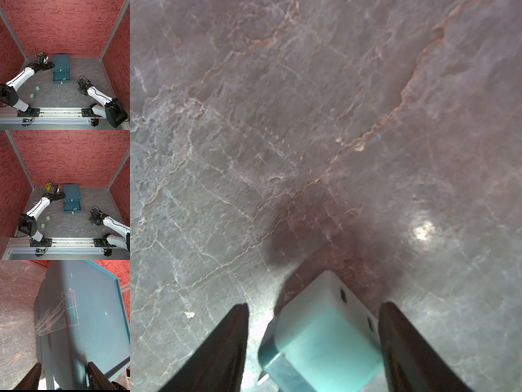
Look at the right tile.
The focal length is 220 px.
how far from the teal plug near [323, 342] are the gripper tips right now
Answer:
Approx. 0.4 inches
